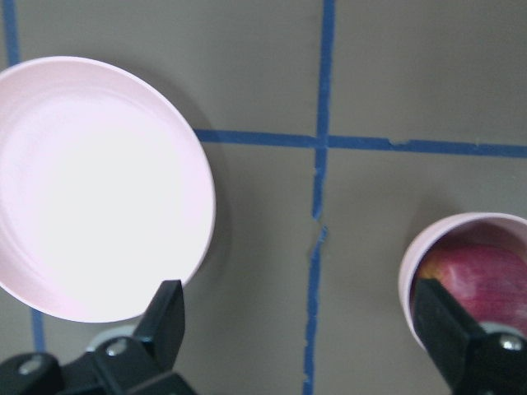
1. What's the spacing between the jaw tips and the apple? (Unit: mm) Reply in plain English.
Looks like 183 millimetres.
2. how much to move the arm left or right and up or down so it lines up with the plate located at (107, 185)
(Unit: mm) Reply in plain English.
Move 145 millimetres left and 15 millimetres up to align with the plate located at (107, 185).
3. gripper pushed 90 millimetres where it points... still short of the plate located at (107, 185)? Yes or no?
Yes
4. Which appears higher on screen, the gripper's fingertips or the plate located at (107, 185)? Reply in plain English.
The plate located at (107, 185) is higher in the shot.
